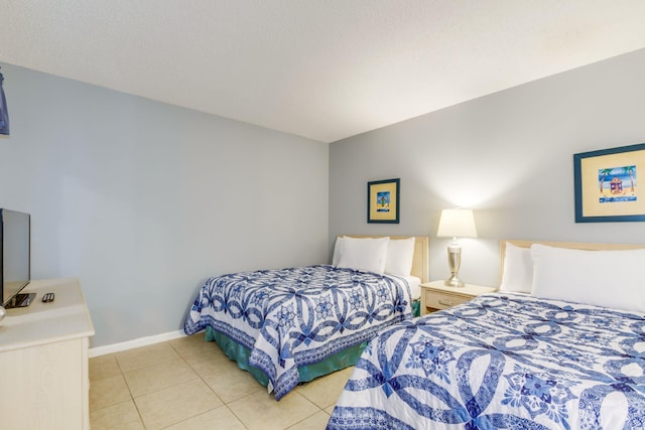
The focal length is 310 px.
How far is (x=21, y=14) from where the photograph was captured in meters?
1.89

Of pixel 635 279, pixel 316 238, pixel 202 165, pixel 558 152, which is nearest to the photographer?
pixel 635 279

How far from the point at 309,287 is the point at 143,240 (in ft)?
5.73

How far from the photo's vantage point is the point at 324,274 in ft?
11.1

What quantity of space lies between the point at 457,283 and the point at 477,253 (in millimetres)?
385

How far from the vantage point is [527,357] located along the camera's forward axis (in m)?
1.23

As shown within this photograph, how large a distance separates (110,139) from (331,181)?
278 centimetres

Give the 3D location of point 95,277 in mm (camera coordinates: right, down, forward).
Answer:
(-2058, 566, 2809)

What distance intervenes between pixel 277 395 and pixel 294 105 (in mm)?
2651

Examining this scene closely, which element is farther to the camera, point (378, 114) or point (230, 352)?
point (378, 114)

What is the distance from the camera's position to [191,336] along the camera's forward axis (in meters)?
3.33

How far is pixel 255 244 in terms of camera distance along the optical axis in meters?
3.87

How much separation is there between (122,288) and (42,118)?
1617 millimetres

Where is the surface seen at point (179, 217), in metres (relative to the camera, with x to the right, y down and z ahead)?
(-1.51, 0.02, 3.29)

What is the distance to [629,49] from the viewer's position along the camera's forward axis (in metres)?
2.23

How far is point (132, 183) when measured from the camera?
119 inches

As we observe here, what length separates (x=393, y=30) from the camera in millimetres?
2023

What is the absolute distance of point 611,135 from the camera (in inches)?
91.9

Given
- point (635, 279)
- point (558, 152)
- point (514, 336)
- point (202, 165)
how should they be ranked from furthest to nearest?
1. point (202, 165)
2. point (558, 152)
3. point (635, 279)
4. point (514, 336)

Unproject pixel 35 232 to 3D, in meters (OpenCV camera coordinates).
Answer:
(-2.37, 0.14, 2.56)

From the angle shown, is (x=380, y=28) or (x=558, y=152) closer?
(x=380, y=28)

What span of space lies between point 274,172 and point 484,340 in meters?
3.20
